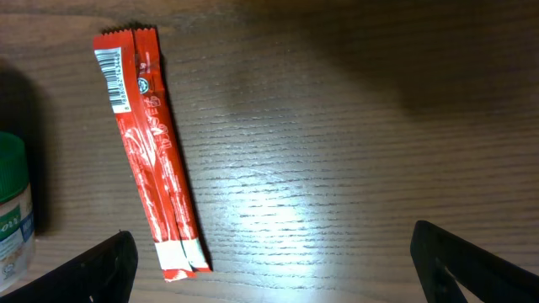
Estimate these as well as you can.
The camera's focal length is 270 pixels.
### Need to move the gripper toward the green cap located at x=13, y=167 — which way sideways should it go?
left

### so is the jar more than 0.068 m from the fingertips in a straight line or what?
yep

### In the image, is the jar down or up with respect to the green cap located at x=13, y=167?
down

